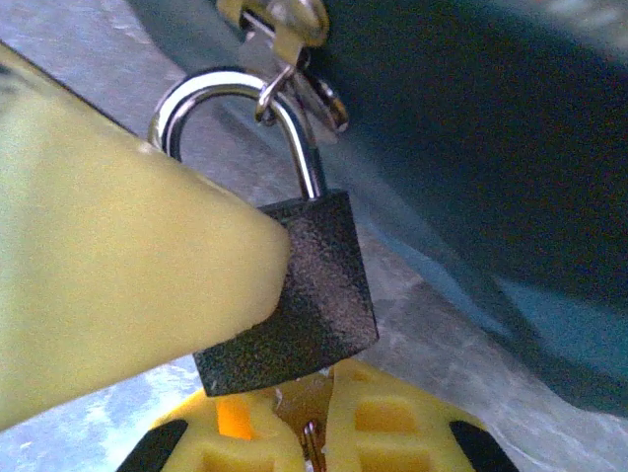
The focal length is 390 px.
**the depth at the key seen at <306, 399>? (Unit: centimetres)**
7.3 centimetres

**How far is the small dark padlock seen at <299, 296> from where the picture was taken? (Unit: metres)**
0.063 metres

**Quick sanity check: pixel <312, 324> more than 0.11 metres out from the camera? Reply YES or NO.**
NO

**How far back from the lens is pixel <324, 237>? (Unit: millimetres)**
63 millimetres

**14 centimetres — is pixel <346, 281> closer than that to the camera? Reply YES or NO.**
YES

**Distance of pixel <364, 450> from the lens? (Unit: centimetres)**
5.8 centimetres

